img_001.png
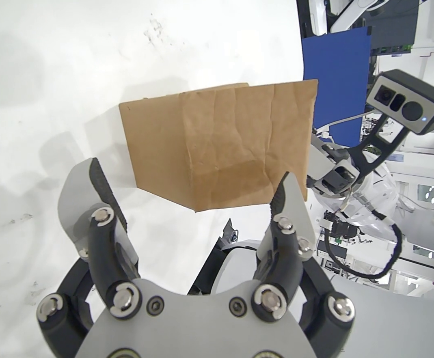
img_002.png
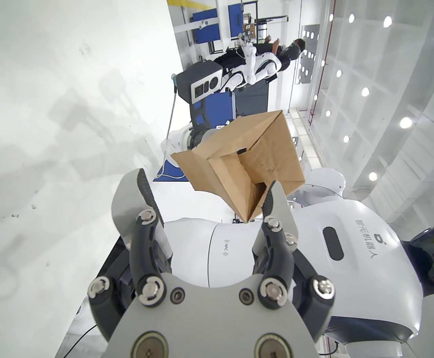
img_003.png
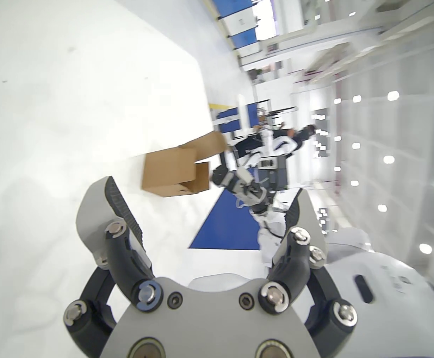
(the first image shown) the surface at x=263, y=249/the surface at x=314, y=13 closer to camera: the surface at x=263, y=249
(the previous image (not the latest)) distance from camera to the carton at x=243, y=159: 17cm
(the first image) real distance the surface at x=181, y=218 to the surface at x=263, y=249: 17cm
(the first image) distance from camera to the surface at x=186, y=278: 28cm
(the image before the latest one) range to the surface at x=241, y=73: 219cm
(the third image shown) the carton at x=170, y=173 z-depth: 32cm
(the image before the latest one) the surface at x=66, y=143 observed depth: 22cm
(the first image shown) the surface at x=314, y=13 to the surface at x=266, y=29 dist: 203cm
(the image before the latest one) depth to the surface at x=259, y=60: 204cm
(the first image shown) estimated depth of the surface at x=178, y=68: 20cm
